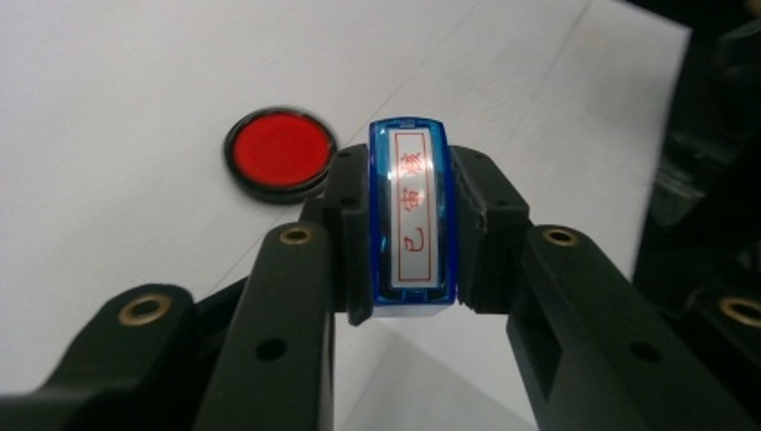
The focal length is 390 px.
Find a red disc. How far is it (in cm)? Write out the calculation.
Location: (280, 148)
Edges: (234, 149), (329, 149)
Size in the image = 329 - 234 = 95 px
Real size ≈ 5.6 cm
Depth = focal length * real size / size in the image = 390 * 5.6 / 95 = 23.0 cm
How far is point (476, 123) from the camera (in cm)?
29.3
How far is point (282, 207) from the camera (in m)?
0.23
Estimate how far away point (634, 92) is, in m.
0.35
